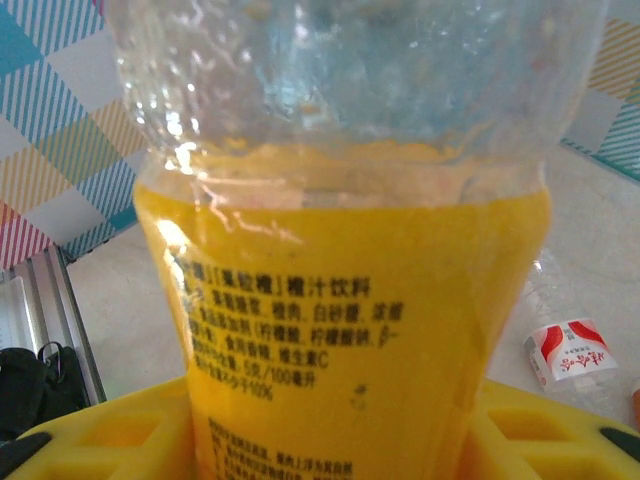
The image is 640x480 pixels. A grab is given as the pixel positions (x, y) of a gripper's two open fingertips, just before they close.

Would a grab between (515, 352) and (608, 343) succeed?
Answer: Yes

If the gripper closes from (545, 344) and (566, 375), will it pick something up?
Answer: No

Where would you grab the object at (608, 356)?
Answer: [[536, 319], [599, 401]]

